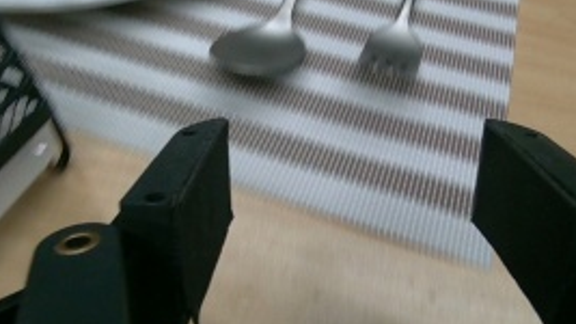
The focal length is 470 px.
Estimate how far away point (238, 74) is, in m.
0.186
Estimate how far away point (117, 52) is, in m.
0.191
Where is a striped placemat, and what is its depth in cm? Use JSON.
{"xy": [357, 143], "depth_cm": 16.7}
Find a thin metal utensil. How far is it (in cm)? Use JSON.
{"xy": [259, 50], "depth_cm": 18.5}
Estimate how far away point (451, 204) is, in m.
0.154
